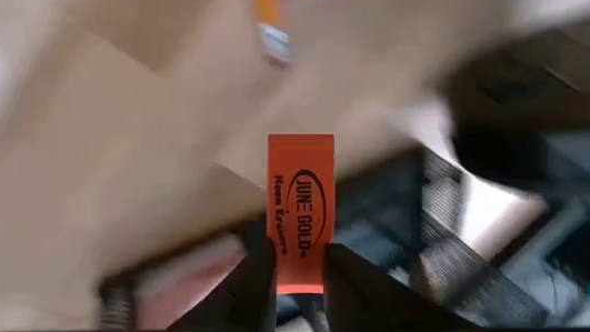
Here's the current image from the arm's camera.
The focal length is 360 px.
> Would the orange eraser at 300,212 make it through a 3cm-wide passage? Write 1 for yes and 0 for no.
1
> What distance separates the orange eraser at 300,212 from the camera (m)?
0.097m
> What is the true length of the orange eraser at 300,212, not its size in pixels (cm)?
4.3cm
